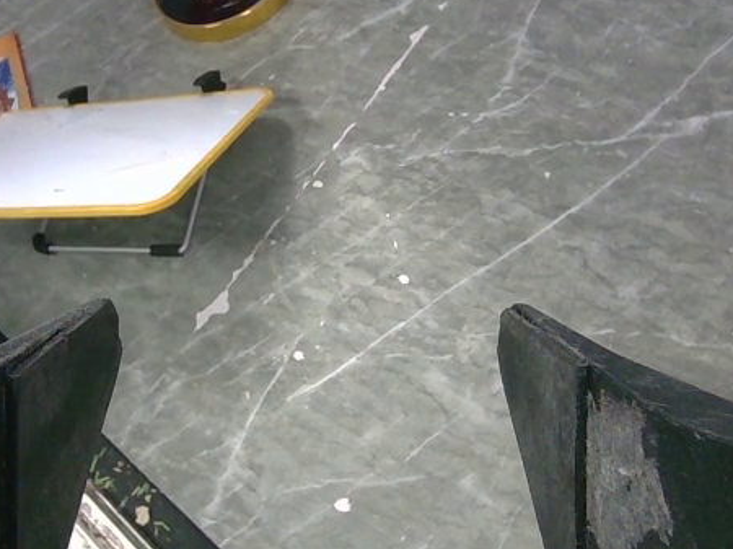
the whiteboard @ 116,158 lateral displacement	left 0.153 m
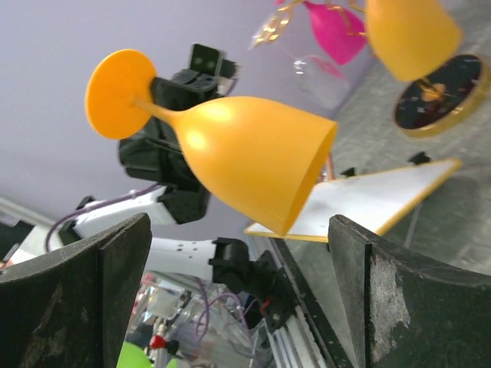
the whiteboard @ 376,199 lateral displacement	right 0.166 m
